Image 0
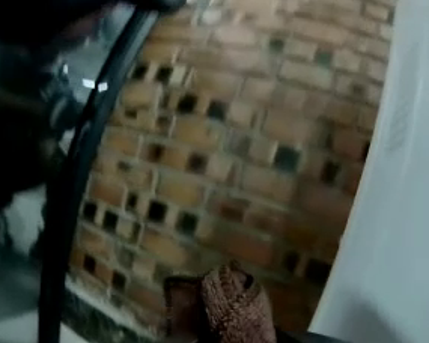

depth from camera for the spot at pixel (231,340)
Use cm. 6.6 cm
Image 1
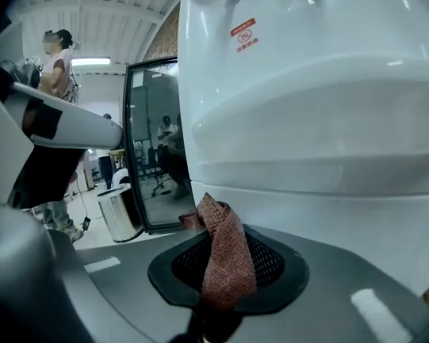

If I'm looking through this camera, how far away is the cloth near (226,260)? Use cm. 6.5 cm
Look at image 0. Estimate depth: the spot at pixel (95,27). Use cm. 36.3 cm
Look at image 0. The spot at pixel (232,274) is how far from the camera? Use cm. 9.2 cm
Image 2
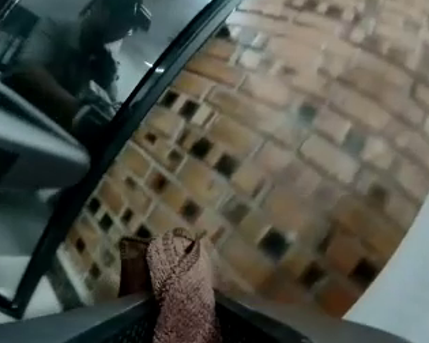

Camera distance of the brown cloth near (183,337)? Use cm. 7.0 cm
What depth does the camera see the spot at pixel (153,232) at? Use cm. 43.3 cm
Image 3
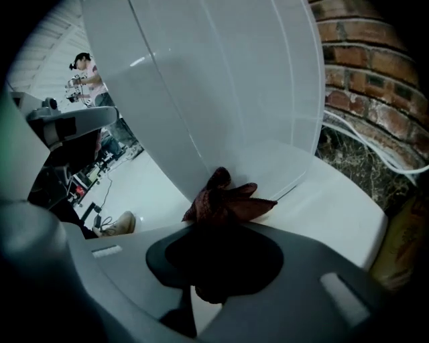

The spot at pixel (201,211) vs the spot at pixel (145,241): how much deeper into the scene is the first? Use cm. 3.9 cm
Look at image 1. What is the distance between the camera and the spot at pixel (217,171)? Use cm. 11.4 cm
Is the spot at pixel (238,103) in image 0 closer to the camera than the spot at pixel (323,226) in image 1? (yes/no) No
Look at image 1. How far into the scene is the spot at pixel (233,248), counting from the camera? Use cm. 6.9 cm
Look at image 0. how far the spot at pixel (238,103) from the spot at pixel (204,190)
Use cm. 19.2 cm
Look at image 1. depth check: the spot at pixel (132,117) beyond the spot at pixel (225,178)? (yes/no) Yes
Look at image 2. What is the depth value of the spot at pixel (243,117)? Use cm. 43.2 cm
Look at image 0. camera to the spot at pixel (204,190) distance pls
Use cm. 45.4 cm
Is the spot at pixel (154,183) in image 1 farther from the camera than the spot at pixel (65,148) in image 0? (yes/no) Yes
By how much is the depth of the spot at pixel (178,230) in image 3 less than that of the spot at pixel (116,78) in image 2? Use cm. 24.6 cm
